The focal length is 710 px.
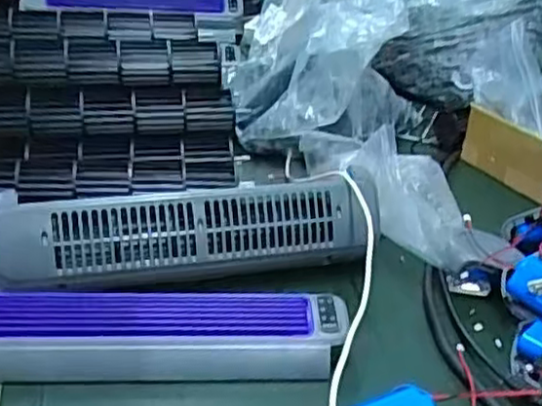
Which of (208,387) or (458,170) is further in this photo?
(458,170)

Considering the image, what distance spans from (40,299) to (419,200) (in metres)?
0.357

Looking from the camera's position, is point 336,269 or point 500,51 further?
point 500,51

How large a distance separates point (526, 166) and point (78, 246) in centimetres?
48.8

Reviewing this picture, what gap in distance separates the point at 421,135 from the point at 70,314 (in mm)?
510

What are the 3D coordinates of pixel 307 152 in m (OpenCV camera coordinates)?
(0.039, -0.054, 0.760)

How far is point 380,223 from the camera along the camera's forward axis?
2.045 ft

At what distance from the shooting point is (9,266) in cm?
54.0

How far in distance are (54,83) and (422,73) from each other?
490mm

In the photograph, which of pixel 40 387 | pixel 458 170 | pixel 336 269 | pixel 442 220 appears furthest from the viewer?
pixel 458 170

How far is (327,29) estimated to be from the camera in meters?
0.712

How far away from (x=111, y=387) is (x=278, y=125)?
377 millimetres

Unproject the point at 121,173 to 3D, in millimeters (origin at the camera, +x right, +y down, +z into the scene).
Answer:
(-122, -24, 592)

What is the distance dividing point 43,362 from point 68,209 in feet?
0.381

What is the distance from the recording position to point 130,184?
589mm

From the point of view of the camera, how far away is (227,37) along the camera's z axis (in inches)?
36.99

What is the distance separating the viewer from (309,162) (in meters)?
0.773

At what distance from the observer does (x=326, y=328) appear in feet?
1.662

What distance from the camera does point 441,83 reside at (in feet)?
2.962

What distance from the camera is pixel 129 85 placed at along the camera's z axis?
2.052 feet

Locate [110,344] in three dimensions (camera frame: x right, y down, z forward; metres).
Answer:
(-0.111, 0.098, 0.496)

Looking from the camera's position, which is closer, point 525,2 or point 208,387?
point 208,387

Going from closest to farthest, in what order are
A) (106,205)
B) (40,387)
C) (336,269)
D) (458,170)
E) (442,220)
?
(40,387) → (106,205) → (336,269) → (442,220) → (458,170)
